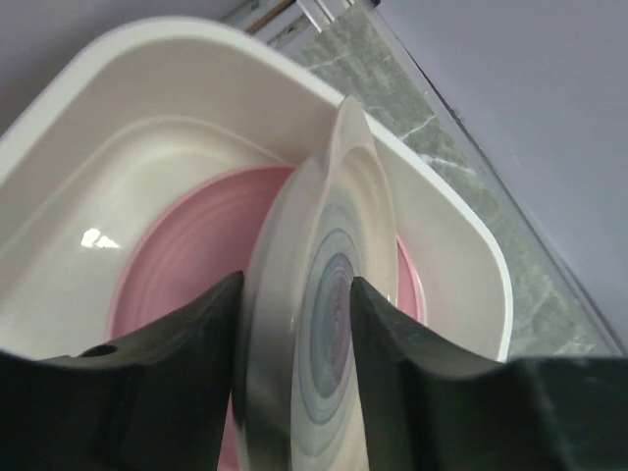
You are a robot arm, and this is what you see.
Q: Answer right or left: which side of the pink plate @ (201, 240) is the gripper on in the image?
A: right
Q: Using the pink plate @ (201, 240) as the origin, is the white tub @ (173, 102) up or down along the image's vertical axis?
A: up
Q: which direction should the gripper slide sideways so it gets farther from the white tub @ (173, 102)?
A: right
